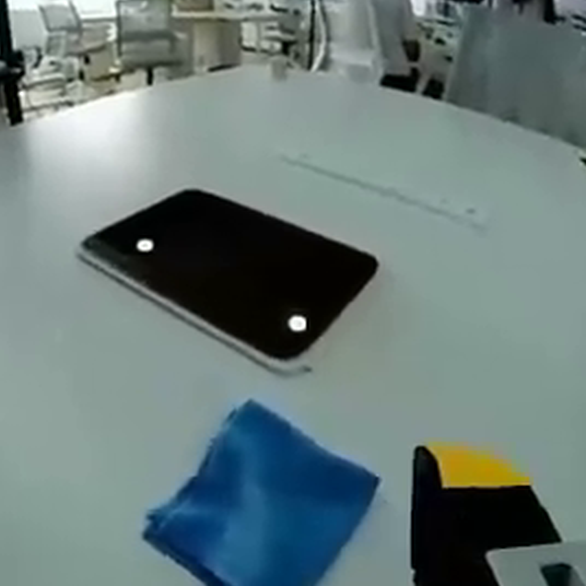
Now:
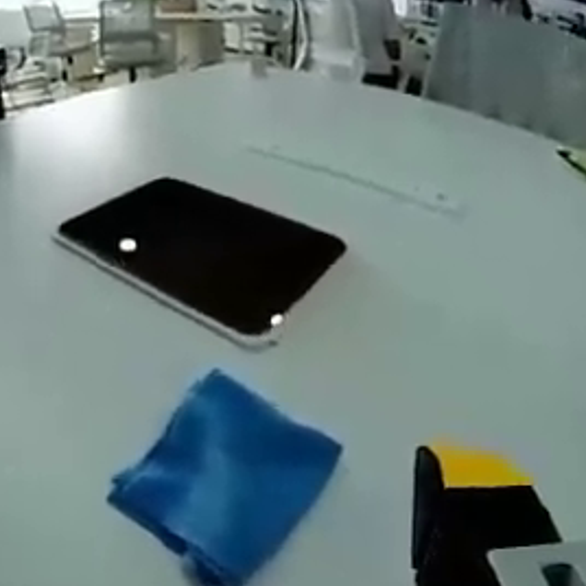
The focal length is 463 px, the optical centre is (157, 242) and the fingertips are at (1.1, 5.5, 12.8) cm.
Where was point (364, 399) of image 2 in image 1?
[393, 416]
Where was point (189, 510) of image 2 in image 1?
[225, 548]
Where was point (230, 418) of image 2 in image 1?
[267, 451]
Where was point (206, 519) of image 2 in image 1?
[243, 557]
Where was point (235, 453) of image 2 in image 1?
[272, 487]
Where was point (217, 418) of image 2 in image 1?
[253, 451]
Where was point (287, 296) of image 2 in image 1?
[320, 318]
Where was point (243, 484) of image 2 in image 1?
[280, 520]
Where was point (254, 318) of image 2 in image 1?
[286, 341]
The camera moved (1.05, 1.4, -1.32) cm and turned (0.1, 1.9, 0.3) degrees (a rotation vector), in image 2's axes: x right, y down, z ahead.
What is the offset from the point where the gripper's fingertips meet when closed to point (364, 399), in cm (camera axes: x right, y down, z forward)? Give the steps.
Same point in image 1: (393, 416)
Lens distortion: too large to triangulate
Depth ~ 25.2 cm
Right of the camera ~ 12.6 cm
Down from the camera ~ 9.6 cm
From the fingertips = (right, down, depth) - fingertips = (12.6, 9.6, 25.2) - (1.1, 5.5, 12.8) = (11.5, 4.1, 12.4) cm
Is that point where the fingertips would close? no
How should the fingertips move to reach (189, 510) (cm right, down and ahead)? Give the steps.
Same point in image 1: (225, 548)
Lens distortion: too large to triangulate
Depth ~ 18.5 cm
Right of the camera ~ 1.4 cm
Down from the camera ~ 12.2 cm
From the fingertips = (right, down, depth) - fingertips = (1.4, 12.2, 18.5) - (1.1, 5.5, 12.8) = (0.3, 6.7, 5.7) cm
Is that point where the fingertips would close? no
